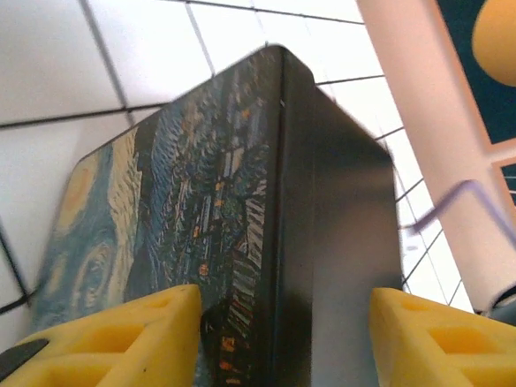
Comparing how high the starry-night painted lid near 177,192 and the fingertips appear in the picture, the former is higher.
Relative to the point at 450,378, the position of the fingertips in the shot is higher.
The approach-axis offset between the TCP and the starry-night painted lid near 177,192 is 1.7 inches.
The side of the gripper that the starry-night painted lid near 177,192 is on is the left.
